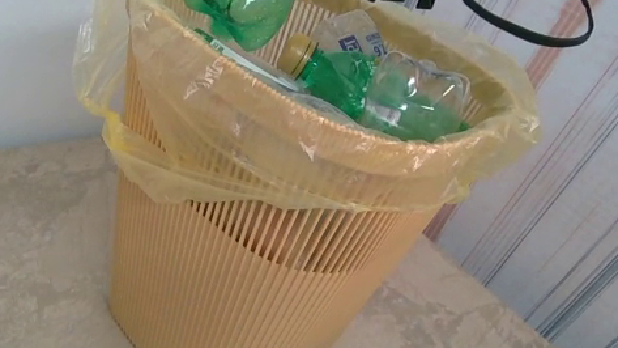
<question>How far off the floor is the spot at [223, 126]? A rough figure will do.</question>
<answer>approximately 27 cm</answer>
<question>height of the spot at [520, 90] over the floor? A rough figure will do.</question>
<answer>approximately 31 cm</answer>
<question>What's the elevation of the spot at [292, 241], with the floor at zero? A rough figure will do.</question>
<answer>approximately 22 cm</answer>
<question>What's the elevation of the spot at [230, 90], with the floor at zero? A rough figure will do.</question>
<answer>approximately 29 cm</answer>
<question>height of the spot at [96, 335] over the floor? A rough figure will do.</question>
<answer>approximately 0 cm</answer>
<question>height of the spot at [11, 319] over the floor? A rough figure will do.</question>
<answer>approximately 0 cm</answer>
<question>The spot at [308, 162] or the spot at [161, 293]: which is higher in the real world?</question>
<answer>the spot at [308, 162]</answer>
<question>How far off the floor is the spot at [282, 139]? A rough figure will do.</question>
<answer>approximately 28 cm</answer>
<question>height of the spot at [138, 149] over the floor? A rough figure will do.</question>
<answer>approximately 22 cm</answer>
